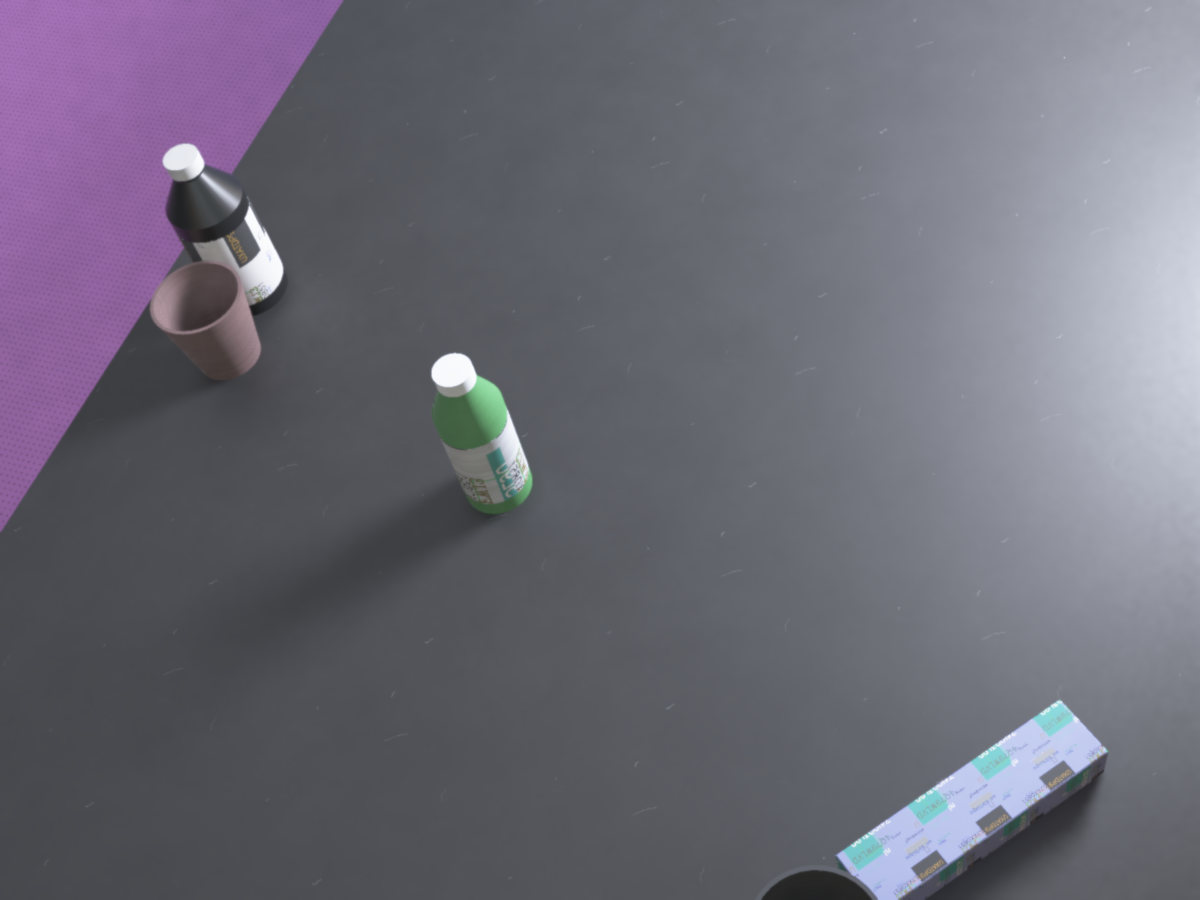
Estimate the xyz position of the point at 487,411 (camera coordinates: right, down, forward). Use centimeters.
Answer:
(-8.3, -2.9, 115.8)

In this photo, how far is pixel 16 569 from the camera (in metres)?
1.30

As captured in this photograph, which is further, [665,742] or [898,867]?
[665,742]

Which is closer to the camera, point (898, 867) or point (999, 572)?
point (898, 867)

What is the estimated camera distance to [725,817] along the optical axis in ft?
3.52

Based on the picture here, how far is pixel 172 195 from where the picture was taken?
4.325ft

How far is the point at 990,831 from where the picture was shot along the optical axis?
1.00 metres

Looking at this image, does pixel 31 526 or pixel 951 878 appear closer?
pixel 951 878

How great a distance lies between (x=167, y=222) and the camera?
7.980 feet

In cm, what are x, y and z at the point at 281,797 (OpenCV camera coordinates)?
(-23.2, 25.3, 113.8)

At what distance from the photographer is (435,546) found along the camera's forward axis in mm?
1239

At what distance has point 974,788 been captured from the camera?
101.8 centimetres

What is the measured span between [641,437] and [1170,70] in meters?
0.59

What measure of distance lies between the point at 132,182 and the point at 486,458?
153.4cm

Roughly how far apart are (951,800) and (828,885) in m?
0.12

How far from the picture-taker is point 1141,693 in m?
1.07

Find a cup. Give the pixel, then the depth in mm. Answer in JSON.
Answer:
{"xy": [202, 306], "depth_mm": 1379}
